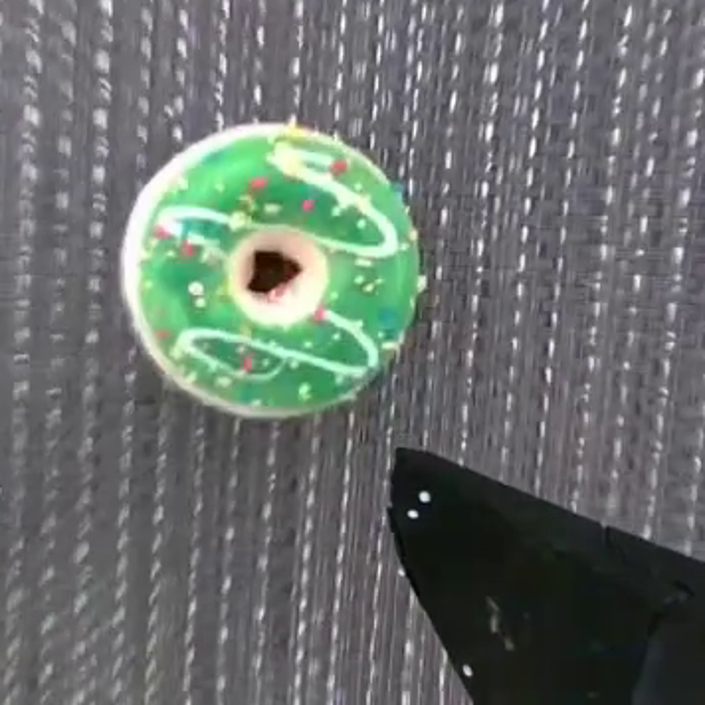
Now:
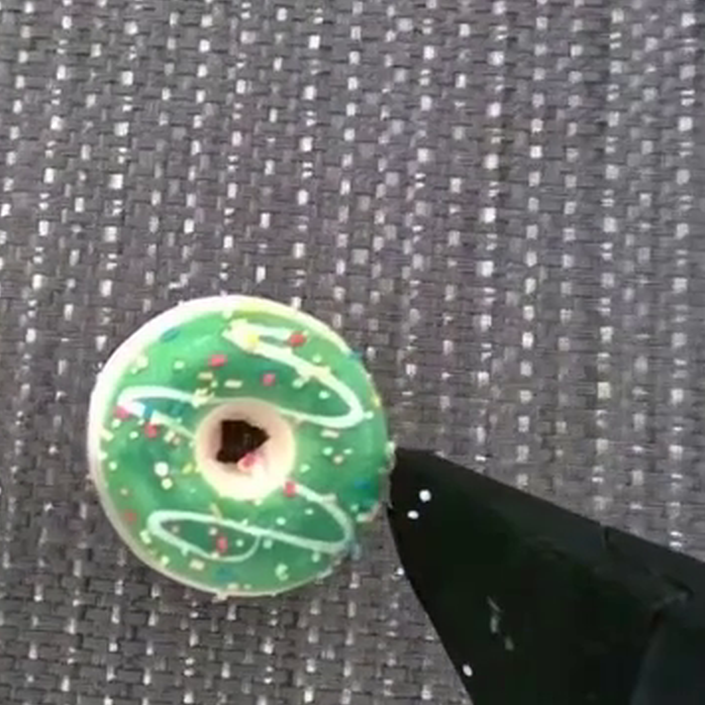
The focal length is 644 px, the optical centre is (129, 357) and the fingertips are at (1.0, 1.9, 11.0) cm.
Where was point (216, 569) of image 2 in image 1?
[242, 386]
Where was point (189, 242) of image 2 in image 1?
[184, 65]
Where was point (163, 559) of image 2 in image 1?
[191, 375]
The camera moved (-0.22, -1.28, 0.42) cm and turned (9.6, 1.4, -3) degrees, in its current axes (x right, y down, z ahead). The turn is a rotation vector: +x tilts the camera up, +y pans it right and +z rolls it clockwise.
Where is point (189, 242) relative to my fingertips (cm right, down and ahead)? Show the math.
Match in image 1: (184, 65)
Lens distortion: small
Without the rotation = (184, 65) rotated by (-9.6, -1.4, 3) degrees = (177, 190)
Parallax in y = 190 − 242 = -52 px
Pixels from centre = 190 − 357 = -167 px
Depth = (focal length × move down − pixels from centre × move ahead) ÷ parallax = (644 × (-1.28) − (-167) × 0.42) ÷ (-52) = (-824.32 − (-70.14)) ÷ (-52) = -754.18 ÷ (-52) = 14.5 cm
Right of the camera = (x − centre x) × depth ÷ focal length = (189 − 129) × 14.5 ÷ 644 = 1.4 cm
Down from the camera = (y − centre y) × depth ÷ focal length = (242 − 357) × 14.5 ÷ 644 = -2.6 cm
Offset = (right, down, depth) − fingertips = (1.4, -2.6, 14.5) − (1.0, 1.9, 11.0) = (0.4, -4.5, 3.5) cm
If I closed now, would that point be between the fingertips? no
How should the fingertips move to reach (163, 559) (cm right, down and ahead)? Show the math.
Match in image 1: (191, 375)
Lens distortion: small
Without the rotation = (191, 375) rotated by (-9.6, -1.4, 3) degrees = (172, 487)
Parallax in y = 487 − 559 = -72 px
Pixels from centre = 487 − 357 = 130 px
Depth = (focal length × move down − pixels from centre × move ahead) ÷ parallax = (644 × (-1.28) − 130 × 0.42) ÷ (-72) = (-824.32 − 54.6) ÷ (-72) = -878.92 ÷ (-72) = 12.2 cm
Right of the camera = (x − centre x) × depth ÷ focal length = (163 − 129) × 12.2 ÷ 644 = 0.6 cm
Down from the camera = (y − centre y) × depth ÷ focal length = (559 − 357) × 12.2 ÷ 644 = 3.8 cm
Offset = (right, down, depth) − fingertips = (0.6, 3.8, 12.2) − (1.0, 1.9, 11.0) = (-0.4, 1.9, 1.2) cm
If I closed now, would that point be between the fingertips? no
